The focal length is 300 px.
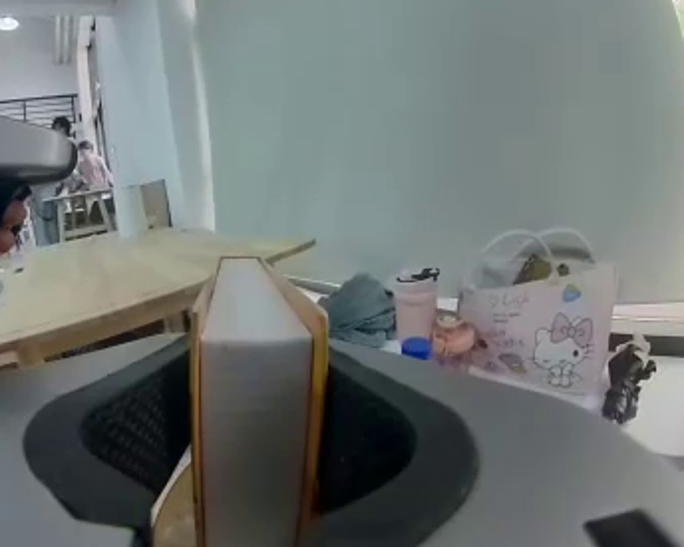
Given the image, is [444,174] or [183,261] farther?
[444,174]

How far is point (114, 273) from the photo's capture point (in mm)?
583

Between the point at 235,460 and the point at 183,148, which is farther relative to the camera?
the point at 183,148

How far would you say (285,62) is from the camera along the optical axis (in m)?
0.884

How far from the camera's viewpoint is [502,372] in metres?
0.674

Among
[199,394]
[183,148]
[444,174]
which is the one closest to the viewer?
[199,394]

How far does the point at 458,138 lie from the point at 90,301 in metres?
0.875

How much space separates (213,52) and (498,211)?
1371 millimetres

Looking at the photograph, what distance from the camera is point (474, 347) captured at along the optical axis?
691 millimetres

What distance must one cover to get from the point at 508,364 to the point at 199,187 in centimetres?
139.9

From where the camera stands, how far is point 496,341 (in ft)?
2.124

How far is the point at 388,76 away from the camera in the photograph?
2.351 feet

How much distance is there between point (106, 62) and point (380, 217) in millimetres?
3133

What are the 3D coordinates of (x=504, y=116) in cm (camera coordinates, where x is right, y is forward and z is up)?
(38.4, 61.4, 32.4)

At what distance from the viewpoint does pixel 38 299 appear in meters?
0.416

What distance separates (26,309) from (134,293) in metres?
0.216

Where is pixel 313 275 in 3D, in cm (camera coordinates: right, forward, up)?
(-11.1, 120.2, -0.9)

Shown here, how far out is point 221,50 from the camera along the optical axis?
105.2cm

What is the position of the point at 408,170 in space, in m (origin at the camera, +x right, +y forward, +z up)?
(0.190, 0.807, 0.272)

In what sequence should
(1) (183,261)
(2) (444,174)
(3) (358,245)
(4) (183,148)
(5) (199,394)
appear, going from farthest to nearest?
1. (4) (183,148)
2. (3) (358,245)
3. (2) (444,174)
4. (1) (183,261)
5. (5) (199,394)

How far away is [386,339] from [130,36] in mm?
2329

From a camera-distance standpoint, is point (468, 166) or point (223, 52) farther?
point (223, 52)

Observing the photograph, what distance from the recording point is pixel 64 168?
0.097 metres
